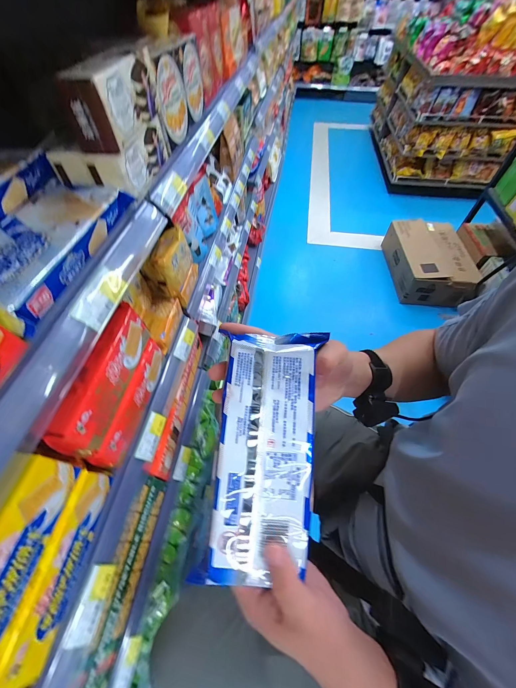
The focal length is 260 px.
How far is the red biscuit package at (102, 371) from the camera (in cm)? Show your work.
Edge pixels: (139, 317), (61, 455)
Physical size ≈ 24.9 cm
Size in the image = sqrt((139 - 61)^2 + (455 - 317)^2) = 159 px
Distance from the camera = focal length * physical size / size in the image = 260 * 24.9 / 159 = 40.7 cm
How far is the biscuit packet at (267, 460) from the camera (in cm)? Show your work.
Edge pixels: (293, 334), (248, 587)
Physical size ≈ 25.8 cm
Size in the image = sqrt((293 - 248)^2 + (587 - 334)^2) = 257 px
Distance from the camera = focal length * physical size / size in the image = 260 * 25.8 / 257 = 26.1 cm
